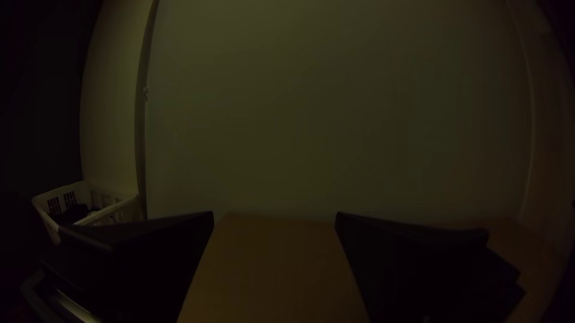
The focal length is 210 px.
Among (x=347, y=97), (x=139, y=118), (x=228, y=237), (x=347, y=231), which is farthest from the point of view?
(x=139, y=118)

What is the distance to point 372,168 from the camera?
1.845 ft

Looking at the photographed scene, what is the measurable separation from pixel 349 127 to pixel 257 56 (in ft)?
1.10

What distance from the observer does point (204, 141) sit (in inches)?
24.36

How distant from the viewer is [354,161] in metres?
0.57

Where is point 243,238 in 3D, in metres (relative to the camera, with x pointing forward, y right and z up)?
(0.450, -0.071, -0.172)

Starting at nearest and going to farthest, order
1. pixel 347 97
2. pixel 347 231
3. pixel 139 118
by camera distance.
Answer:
pixel 347 231 < pixel 347 97 < pixel 139 118

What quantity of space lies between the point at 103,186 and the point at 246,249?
2.718 ft

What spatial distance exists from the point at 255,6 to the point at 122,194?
35.23 inches

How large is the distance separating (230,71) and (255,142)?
231mm

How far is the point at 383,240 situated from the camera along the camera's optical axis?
64 millimetres

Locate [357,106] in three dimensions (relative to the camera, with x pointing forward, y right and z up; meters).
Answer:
(0.539, 0.236, 0.164)

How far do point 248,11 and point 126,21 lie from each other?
1.973 ft

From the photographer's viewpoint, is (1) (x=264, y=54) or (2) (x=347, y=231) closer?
(2) (x=347, y=231)

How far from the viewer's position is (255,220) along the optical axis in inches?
21.58

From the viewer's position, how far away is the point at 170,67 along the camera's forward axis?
59.3cm

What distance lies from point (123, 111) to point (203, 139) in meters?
0.41

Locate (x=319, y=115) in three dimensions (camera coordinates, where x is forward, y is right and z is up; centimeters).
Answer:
(55.9, 12.5, 13.5)

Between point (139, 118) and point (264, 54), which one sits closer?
point (264, 54)

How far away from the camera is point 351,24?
49.3cm

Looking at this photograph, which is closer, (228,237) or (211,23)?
(228,237)

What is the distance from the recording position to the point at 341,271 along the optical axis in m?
0.34

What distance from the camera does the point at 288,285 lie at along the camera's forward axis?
30.3cm
